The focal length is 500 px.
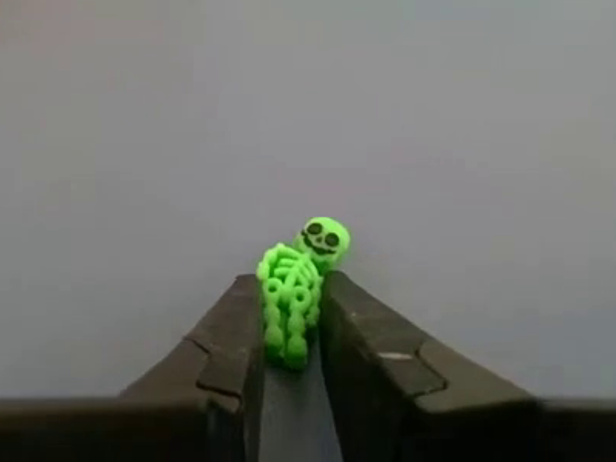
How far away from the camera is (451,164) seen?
150 millimetres

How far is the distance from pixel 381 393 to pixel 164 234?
0.217 feet

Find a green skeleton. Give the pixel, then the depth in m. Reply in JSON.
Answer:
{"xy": [293, 288], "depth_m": 0.103}

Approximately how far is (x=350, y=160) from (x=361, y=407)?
0.078 metres

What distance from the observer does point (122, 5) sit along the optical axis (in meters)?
0.163

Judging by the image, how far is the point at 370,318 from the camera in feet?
0.288

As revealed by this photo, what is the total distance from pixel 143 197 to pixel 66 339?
0.130 feet

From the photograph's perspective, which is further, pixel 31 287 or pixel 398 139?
pixel 398 139

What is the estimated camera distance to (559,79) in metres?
0.184

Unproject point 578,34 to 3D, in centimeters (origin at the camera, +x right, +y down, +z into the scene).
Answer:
(10.2, -7.5, 20.3)

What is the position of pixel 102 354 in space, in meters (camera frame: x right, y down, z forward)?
(-0.042, 0.026, 0.099)

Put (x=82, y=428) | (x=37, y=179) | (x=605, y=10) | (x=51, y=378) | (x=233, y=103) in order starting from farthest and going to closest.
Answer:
(x=605, y=10) → (x=233, y=103) → (x=37, y=179) → (x=51, y=378) → (x=82, y=428)

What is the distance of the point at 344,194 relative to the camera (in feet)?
0.444

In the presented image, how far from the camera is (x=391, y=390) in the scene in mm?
70

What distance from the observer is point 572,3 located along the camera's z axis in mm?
216

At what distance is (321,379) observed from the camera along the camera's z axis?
4.13 inches

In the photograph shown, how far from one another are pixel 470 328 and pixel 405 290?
0.017m
